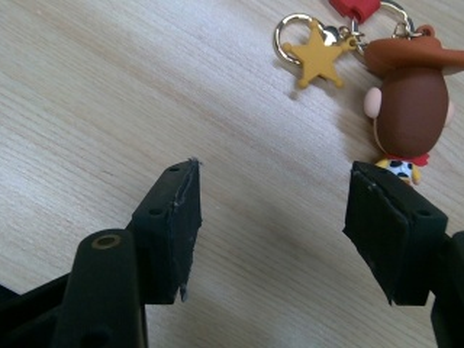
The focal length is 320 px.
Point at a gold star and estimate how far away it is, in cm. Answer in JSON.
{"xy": [316, 54], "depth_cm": 13.0}
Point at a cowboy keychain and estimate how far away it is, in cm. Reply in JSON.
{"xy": [408, 105], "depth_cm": 11.5}
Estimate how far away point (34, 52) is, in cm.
12.2
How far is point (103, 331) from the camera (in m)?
0.047
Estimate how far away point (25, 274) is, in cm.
11.4
